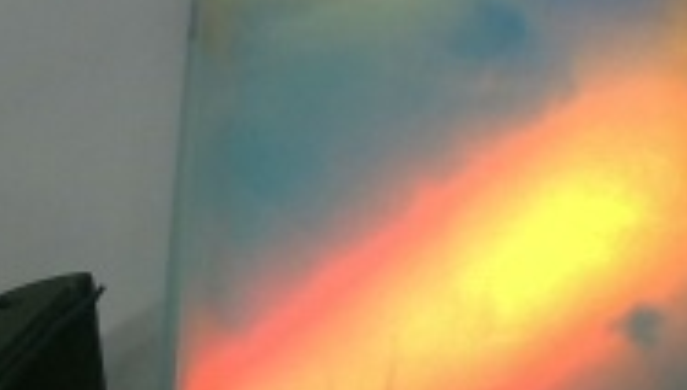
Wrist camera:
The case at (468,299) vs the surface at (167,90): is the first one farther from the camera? No
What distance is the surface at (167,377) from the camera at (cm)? 9.0 centimetres
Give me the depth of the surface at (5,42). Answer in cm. 12.5 centimetres
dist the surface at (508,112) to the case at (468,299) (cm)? 2.5 centimetres
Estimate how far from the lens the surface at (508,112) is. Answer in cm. 10.1 centimetres
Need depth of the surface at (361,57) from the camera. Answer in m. 0.113 metres
